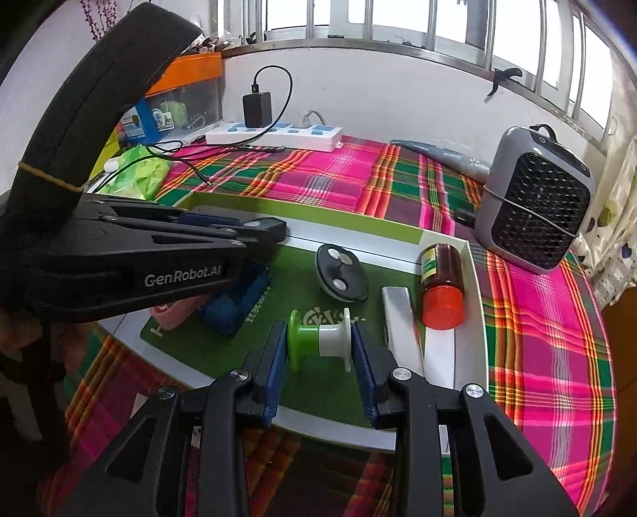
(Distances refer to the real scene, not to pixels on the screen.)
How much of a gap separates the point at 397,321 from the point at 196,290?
114 mm

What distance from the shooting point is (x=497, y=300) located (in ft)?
0.536

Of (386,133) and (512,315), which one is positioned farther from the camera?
(386,133)

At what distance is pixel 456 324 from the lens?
0.135 meters

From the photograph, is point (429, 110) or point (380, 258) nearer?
point (380, 258)

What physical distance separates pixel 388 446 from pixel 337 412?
1.37 inches

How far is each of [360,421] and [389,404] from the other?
5.6 cm

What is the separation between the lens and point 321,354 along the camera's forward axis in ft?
0.367

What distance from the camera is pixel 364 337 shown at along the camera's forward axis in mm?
103

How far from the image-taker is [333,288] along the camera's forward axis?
14.5cm

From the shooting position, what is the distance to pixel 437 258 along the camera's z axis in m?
0.153

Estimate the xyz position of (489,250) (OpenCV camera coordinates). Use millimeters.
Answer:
(172, -16, 201)

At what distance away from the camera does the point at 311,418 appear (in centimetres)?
11.1

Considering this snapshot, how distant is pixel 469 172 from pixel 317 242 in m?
0.302

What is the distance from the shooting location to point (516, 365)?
0.123 meters

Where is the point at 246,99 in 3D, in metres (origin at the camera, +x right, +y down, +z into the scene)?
(-0.122, -0.291, 0.339)

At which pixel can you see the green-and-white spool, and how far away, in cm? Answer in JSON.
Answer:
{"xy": [319, 338], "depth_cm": 11.3}

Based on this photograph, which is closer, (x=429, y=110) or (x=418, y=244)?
(x=418, y=244)
